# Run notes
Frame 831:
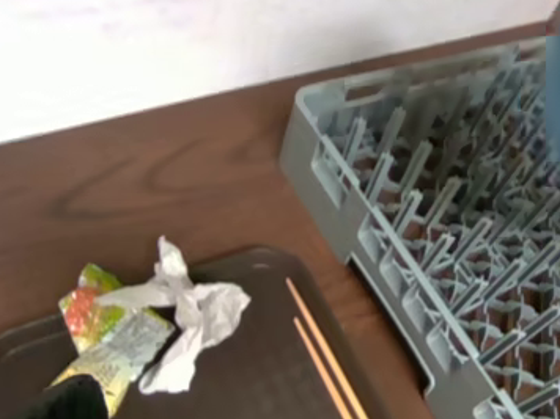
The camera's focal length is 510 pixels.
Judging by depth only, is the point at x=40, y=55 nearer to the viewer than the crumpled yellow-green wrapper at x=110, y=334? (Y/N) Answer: N
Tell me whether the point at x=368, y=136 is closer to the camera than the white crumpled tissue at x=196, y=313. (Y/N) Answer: N
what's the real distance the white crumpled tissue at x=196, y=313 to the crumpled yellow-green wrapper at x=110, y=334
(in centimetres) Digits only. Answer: 8.0
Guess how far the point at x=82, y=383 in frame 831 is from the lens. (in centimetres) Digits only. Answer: 9.4
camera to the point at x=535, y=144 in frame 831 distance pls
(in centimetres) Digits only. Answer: 66.3
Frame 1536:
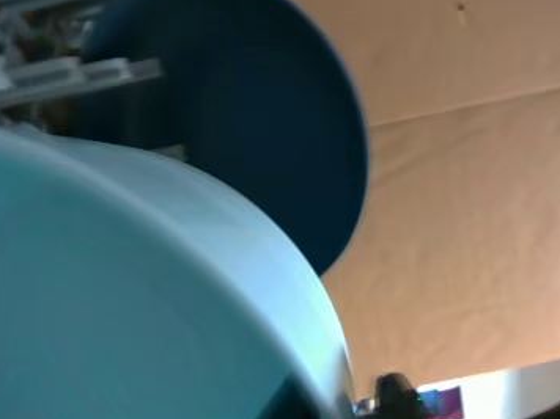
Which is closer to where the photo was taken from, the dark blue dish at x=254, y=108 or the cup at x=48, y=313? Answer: cup
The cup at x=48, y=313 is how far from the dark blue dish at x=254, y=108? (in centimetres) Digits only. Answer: 21.4
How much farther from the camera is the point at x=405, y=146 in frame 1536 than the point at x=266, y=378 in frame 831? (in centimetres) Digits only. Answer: 19.0
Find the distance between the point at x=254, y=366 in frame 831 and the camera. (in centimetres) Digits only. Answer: 46.2
